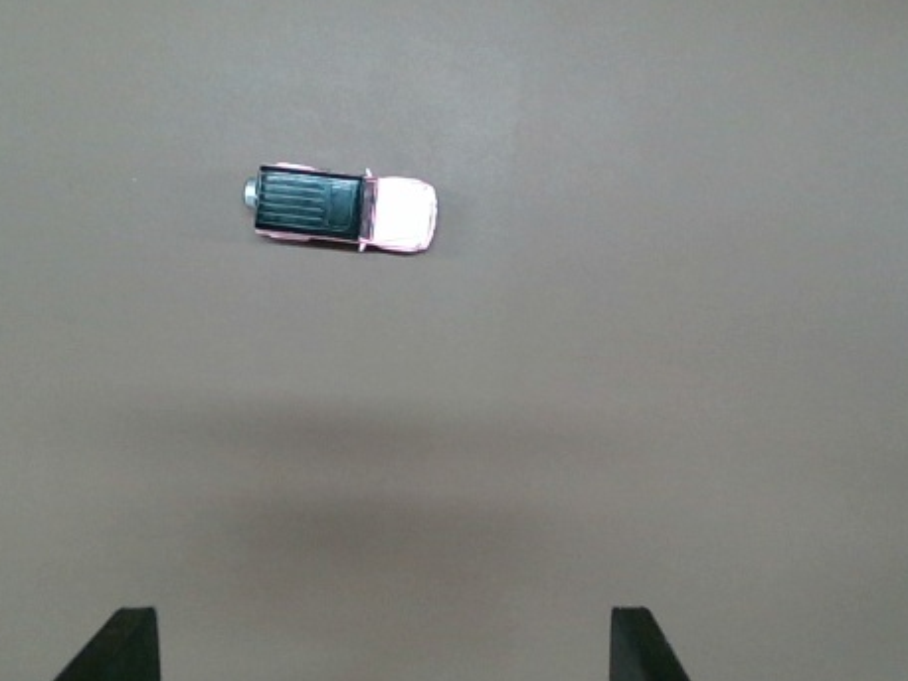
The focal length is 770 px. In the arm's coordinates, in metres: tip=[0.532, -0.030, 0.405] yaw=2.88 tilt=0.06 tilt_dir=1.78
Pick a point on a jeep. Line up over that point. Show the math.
Jeep: at (345, 208)
Spot straight below the gripper: (405, 337)
Error right in the picture ≈ -0.039 m
Error up in the picture ≈ 0.094 m
Picture right, in the arm's axes = (cos(yaw), sin(yaw)) = (cos(2.88), sin(2.88)) = (-0.966, 0.259)
Picture up, in the arm's axes = (-sin(yaw), cos(yaw)) = (-0.259, -0.966)
Move = error right × picture right + error up × picture up = -0.039 × (-0.966, 0.259) + 0.094 × (-0.259, -0.966) = (0.013, -0.101) m
Goal = tip + move = (0.532, -0.030) + (0.013, -0.101) = (0.545, -0.131) m
Distance to move = √(0.013² + (-0.101)²) = 0.102 m
Already lined up (within 0.02 m)? 0.102 ≥ 0.02, so no
